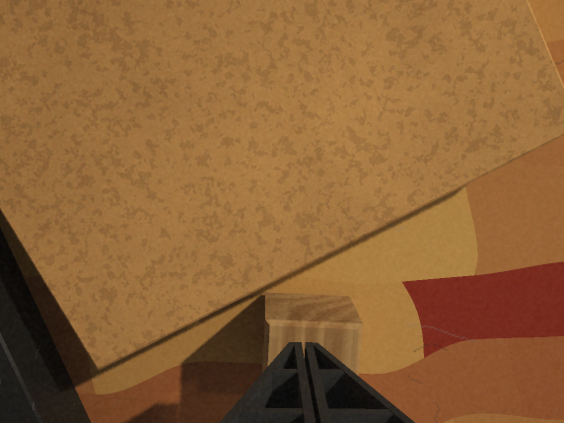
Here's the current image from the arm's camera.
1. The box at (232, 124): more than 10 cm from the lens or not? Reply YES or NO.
YES.
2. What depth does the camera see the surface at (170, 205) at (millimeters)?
160
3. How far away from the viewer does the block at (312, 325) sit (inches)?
6.5
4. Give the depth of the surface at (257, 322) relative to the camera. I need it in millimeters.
195
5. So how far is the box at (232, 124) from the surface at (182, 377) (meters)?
0.095
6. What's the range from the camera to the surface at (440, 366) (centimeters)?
19.9
